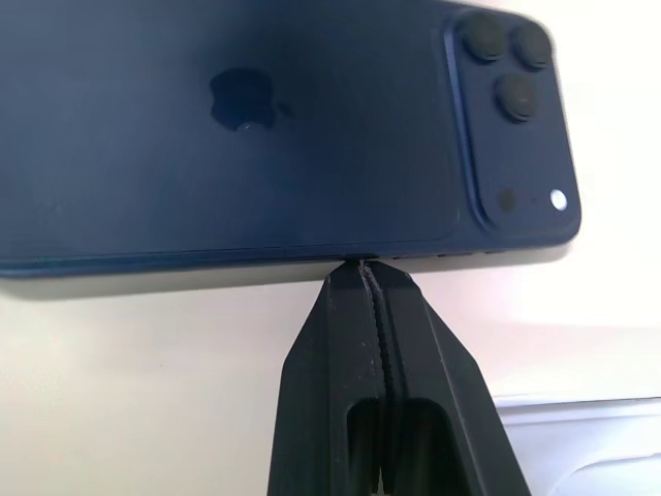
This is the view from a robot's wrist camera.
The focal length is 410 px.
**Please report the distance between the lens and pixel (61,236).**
I'd estimate 8 centimeters.

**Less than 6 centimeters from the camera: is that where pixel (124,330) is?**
no

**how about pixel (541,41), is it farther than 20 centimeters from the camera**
no

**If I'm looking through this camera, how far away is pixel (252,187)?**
The camera is 9 centimeters from pixel (252,187).

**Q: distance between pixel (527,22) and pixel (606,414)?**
Just about 11 centimeters.

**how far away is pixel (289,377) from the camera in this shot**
It's 6 centimeters away.

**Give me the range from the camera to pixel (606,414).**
Somewhere near 11 centimeters.

